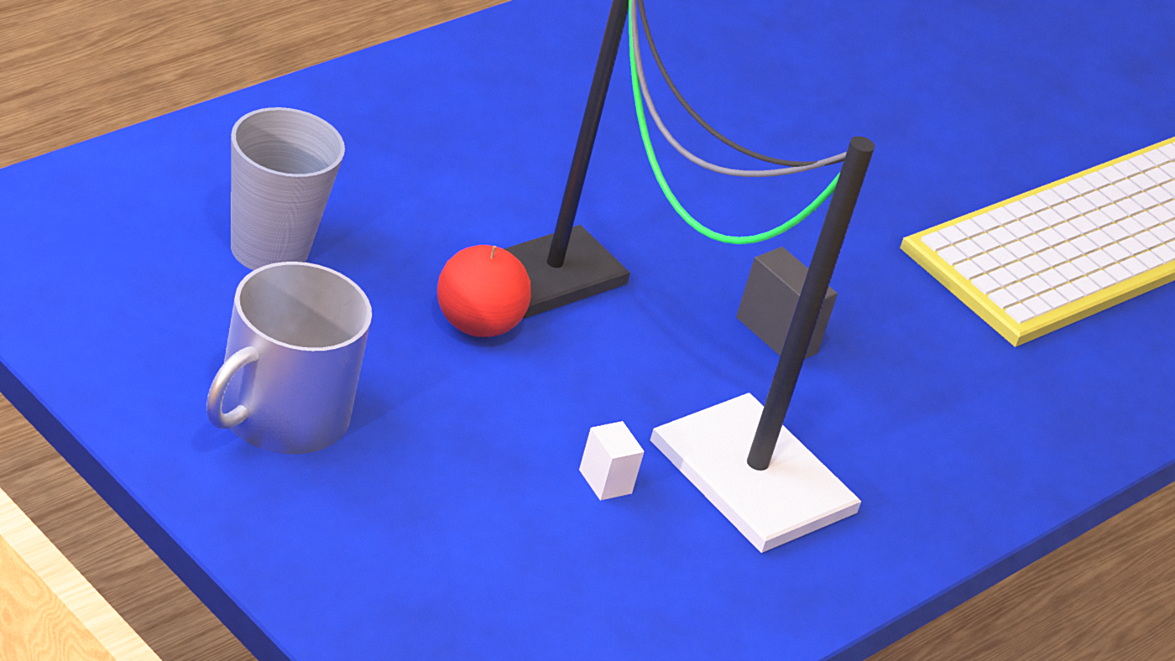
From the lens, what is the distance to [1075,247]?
2304 mm

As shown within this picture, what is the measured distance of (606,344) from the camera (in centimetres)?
211.5

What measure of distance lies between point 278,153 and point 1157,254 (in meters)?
0.713

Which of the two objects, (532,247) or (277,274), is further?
(532,247)

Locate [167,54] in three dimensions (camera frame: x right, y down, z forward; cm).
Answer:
(-48.3, -31.8, 335.3)

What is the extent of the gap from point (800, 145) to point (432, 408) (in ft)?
1.588

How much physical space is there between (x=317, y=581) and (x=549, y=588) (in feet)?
0.503

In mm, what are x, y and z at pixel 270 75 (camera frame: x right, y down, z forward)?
(-366, -295, 3363)

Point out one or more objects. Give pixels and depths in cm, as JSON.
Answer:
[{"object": "mug", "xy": [285, 377], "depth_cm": 191.4}, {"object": "box", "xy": [779, 299], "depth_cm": 212.7}]

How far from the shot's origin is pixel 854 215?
7.550ft

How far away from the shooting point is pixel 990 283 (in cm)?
224.0

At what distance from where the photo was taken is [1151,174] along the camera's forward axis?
2.404 meters

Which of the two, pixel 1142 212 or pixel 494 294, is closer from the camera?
pixel 494 294

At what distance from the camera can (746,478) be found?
2.010 m

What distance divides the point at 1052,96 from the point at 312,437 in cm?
84.1

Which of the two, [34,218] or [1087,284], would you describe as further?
[1087,284]

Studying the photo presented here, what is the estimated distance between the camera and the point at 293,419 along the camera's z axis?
6.355 ft

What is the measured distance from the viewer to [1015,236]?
229.7 centimetres
